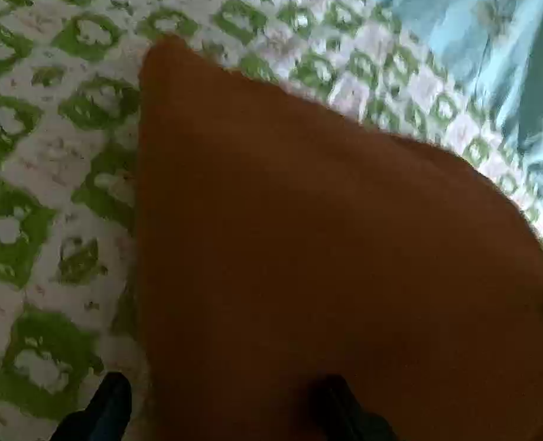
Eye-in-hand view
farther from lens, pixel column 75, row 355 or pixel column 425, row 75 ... pixel column 425, row 75
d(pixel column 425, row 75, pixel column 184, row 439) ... 42 centimetres
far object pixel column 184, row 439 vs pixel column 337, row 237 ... pixel column 337, row 237
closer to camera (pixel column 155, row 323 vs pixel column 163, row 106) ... pixel column 155, row 323
